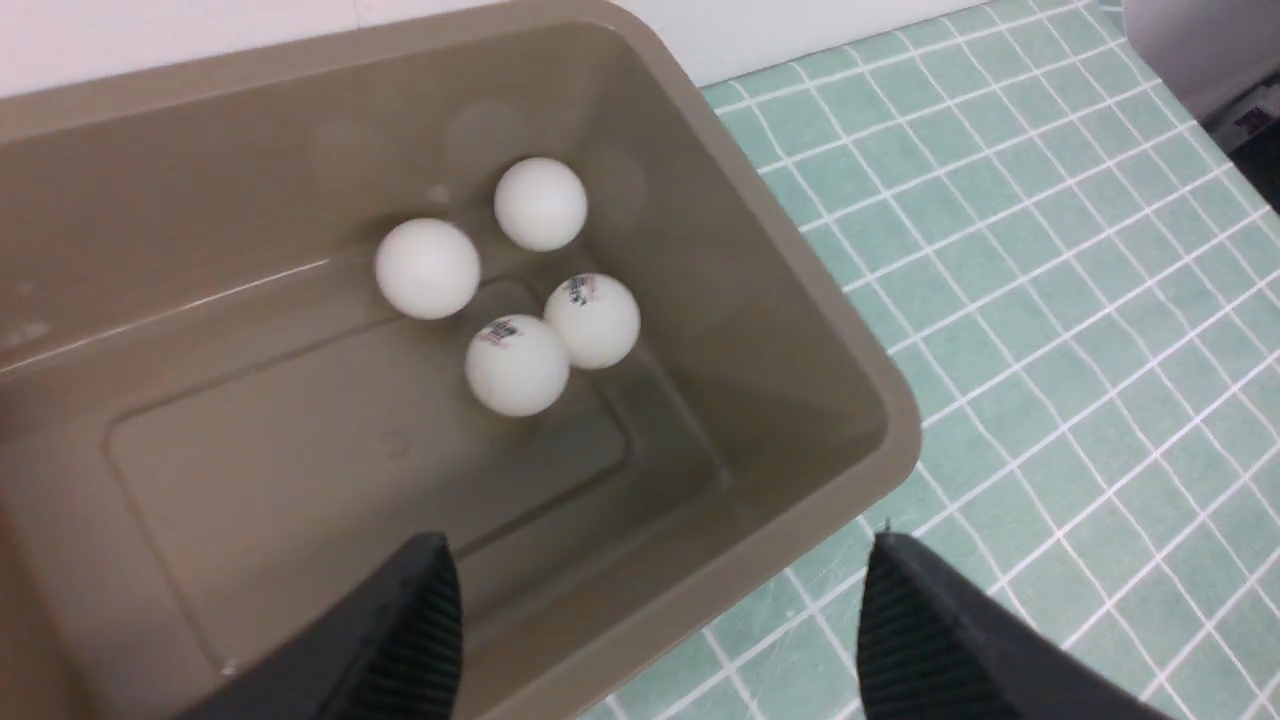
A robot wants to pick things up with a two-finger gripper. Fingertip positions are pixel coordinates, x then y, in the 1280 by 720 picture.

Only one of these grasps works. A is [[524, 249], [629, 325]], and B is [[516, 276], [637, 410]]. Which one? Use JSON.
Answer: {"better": "B", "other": "blocked"}

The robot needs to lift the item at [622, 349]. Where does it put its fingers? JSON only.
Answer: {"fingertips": [[504, 312], [585, 412]]}

